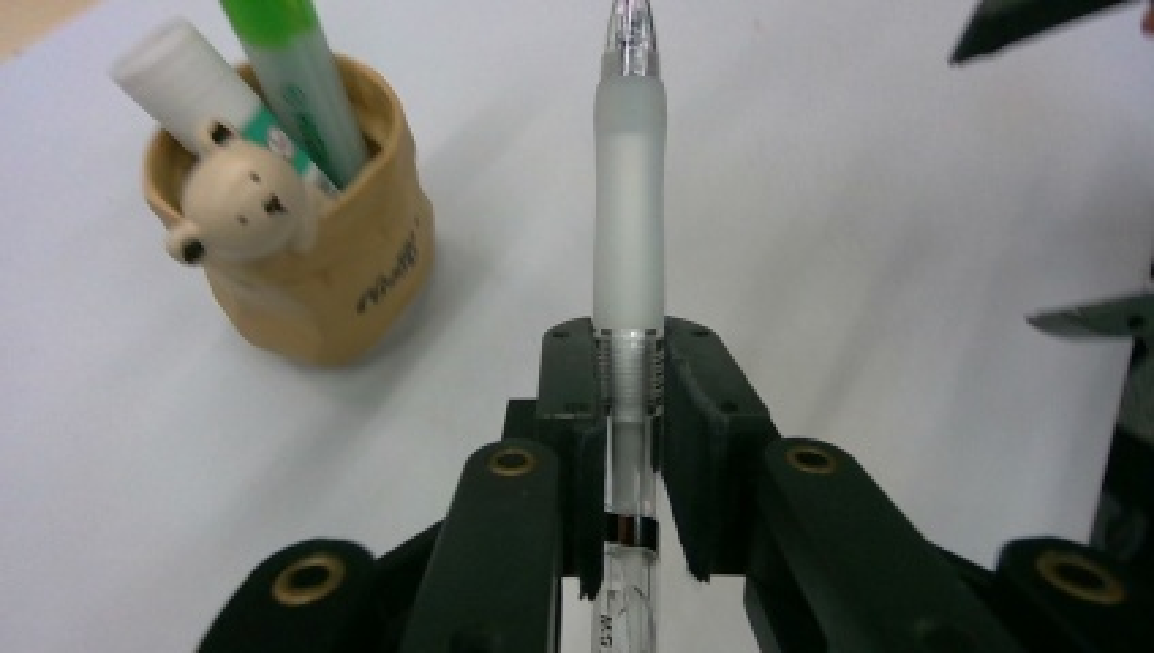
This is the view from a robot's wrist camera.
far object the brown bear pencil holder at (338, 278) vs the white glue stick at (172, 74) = the brown bear pencil holder
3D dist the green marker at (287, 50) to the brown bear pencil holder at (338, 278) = 69mm
